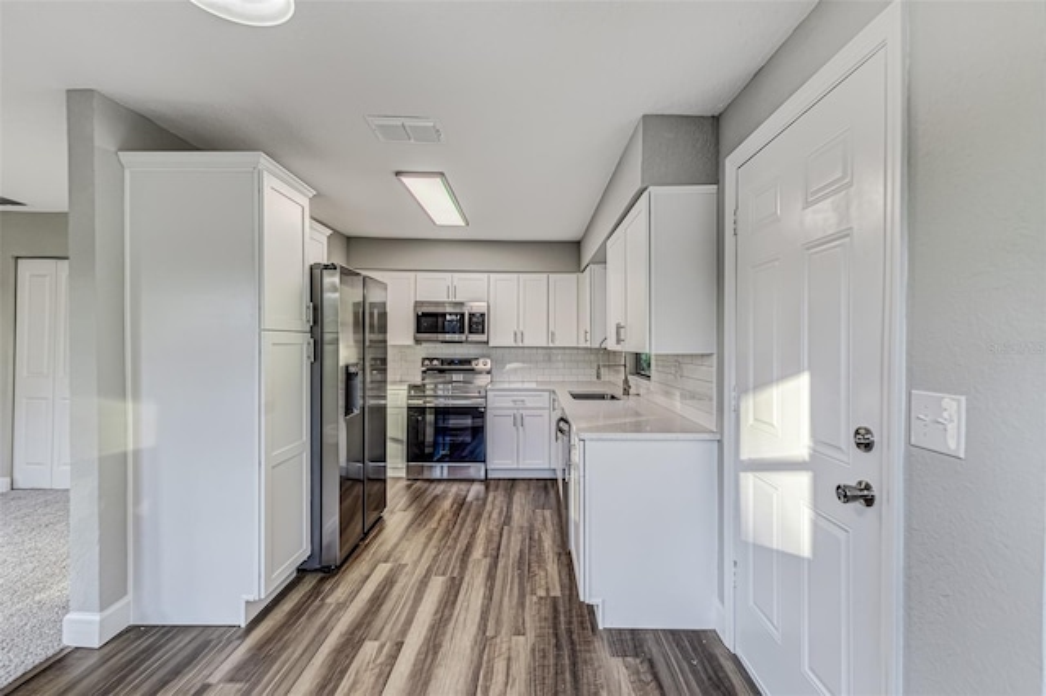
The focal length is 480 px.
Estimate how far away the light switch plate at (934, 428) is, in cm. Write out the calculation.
Edges: (937, 392), (937, 453)
Physical size ~ 13.3 cm
Size in the image = 453 - 392 = 61 px
Distance = focal length * physical size / size in the image = 480 * 13.3 / 61 = 104.7 cm
